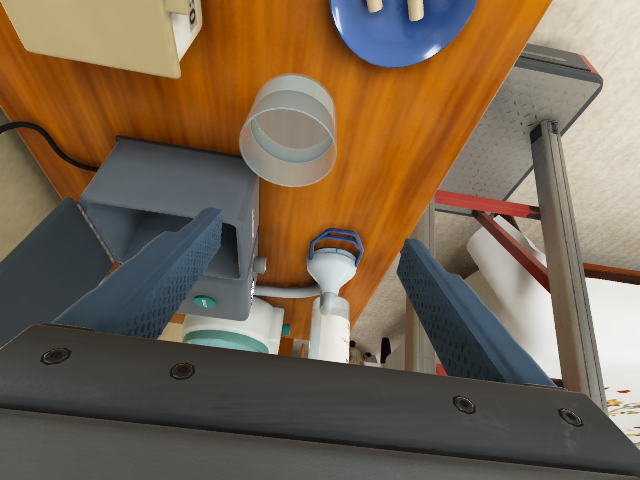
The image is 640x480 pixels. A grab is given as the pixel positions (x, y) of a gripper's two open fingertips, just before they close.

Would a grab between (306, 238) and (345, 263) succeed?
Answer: No

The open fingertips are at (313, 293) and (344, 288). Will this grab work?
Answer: Yes

